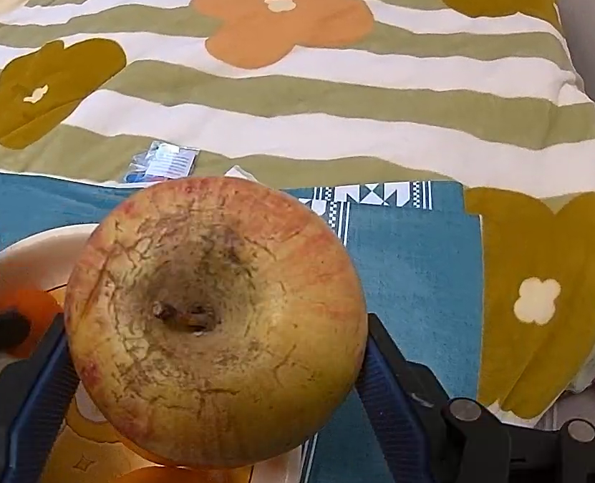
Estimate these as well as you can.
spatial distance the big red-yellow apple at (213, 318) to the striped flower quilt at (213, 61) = 555 mm
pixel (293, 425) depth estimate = 85 mm
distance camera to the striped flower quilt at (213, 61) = 564 mm
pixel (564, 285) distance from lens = 383 mm
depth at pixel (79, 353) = 85 mm
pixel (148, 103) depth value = 533 mm
